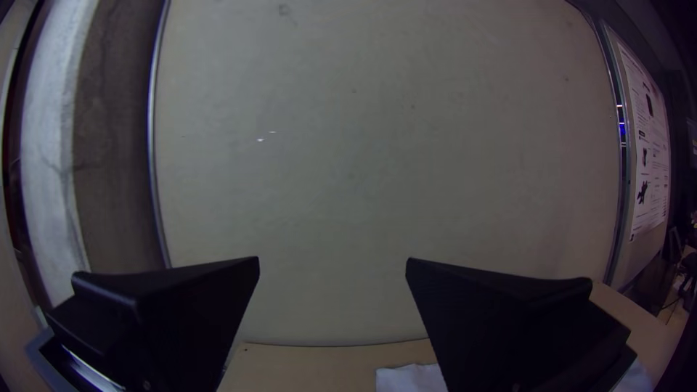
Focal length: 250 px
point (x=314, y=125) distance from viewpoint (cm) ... 46.0
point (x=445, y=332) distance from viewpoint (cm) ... 7.1
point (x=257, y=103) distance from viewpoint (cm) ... 45.4
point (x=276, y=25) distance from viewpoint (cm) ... 42.7
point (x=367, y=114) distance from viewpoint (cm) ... 45.7
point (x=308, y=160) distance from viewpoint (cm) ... 47.1
